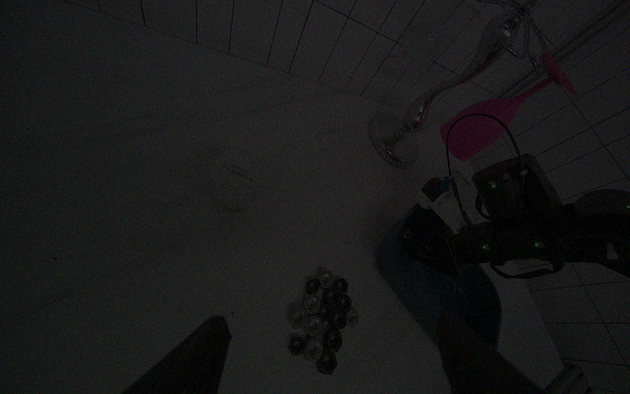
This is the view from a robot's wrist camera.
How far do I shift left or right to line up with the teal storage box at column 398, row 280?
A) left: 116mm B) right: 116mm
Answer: B
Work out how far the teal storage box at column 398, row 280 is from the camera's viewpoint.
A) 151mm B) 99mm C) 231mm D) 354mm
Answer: D
